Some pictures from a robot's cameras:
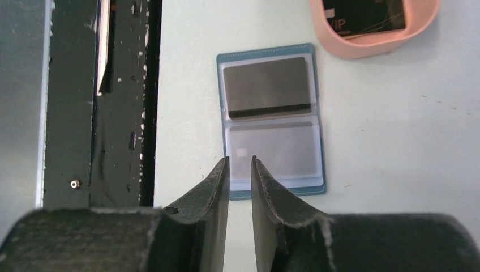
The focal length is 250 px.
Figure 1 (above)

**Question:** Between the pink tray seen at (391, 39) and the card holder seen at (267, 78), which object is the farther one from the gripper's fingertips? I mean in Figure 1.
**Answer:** pink tray

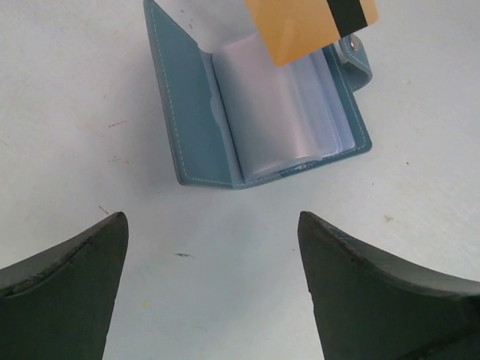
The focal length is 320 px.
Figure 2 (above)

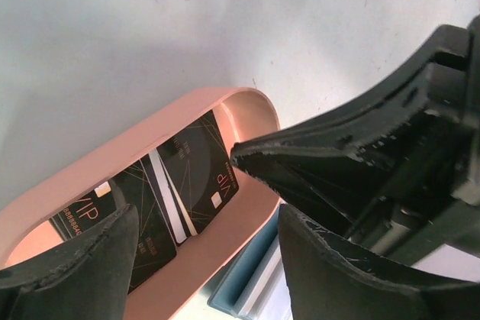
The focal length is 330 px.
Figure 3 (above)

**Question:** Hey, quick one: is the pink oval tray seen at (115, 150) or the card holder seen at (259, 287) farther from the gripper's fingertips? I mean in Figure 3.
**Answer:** card holder

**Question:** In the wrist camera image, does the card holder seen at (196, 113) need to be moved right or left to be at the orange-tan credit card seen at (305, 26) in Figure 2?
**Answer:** right

